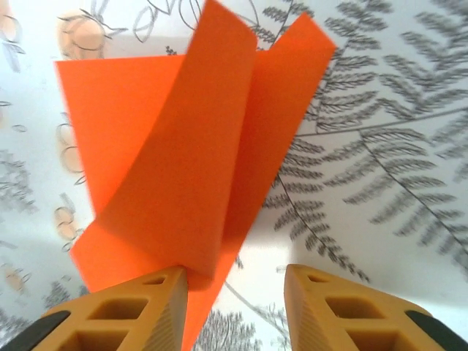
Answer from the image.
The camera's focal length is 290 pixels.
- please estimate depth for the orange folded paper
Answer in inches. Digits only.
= 3.6
